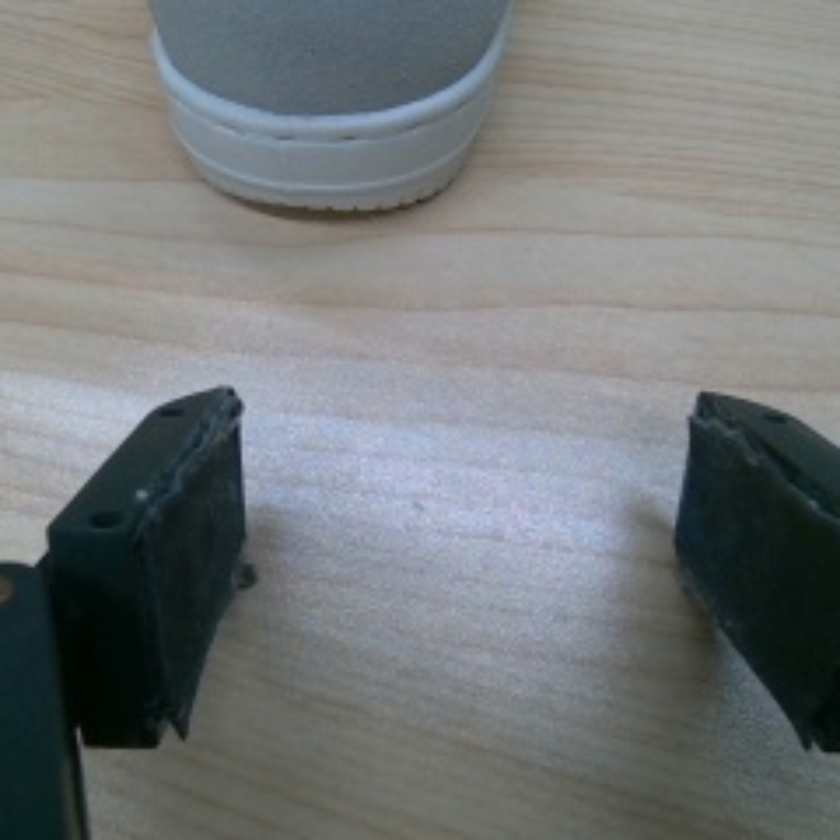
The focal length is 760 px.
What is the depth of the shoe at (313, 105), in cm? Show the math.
Physical size: about 5.1 cm
Opposite edges: (169, 105), (484, 105)
Size in pixels = 484 - 169 = 315 px
Distance from the camera = focal length * physical size / size in pixels = 760 * 5.1 / 315 = 12.3 cm
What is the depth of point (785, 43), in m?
0.161
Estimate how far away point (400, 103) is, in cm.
11.6
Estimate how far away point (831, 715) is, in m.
0.066
